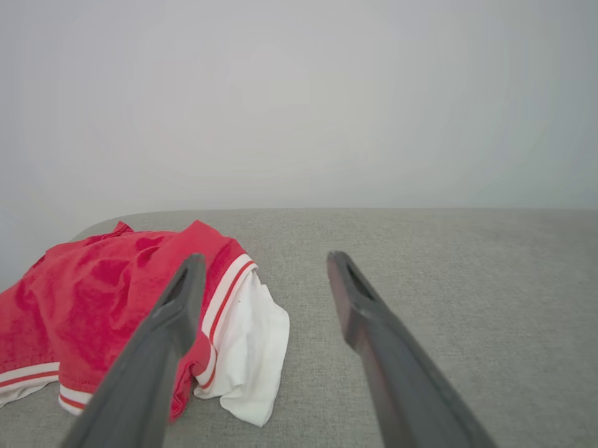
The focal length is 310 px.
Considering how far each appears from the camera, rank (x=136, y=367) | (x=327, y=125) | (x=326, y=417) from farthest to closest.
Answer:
(x=327, y=125), (x=326, y=417), (x=136, y=367)

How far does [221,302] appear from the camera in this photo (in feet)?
0.812

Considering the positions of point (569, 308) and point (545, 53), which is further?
point (545, 53)

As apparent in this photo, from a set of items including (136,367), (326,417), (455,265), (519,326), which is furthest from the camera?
(455,265)

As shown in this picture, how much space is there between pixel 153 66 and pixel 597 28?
720mm

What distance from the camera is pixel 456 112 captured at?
0.555m

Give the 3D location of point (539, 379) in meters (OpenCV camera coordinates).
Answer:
(0.168, 0.109, 0.229)

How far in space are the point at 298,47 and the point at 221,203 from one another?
12.61 inches

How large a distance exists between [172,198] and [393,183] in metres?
0.440

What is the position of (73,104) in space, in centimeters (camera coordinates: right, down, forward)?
(-39.7, -21.2, 49.8)

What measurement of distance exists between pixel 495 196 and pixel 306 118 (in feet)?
1.367

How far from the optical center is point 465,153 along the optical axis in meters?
0.598

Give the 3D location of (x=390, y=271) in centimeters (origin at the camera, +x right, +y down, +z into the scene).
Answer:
(9.2, 4.8, 32.8)

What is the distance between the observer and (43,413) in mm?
203

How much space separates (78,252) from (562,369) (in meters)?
0.396

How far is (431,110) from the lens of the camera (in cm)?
54.9

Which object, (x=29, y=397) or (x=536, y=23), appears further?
(x=536, y=23)

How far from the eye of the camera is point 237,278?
26.8 cm

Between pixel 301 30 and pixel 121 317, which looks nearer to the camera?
pixel 121 317

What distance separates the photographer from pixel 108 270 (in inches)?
9.57

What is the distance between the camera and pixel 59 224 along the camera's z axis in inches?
24.85

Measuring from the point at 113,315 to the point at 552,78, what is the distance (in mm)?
722

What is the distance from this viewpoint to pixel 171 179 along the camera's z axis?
58.9cm
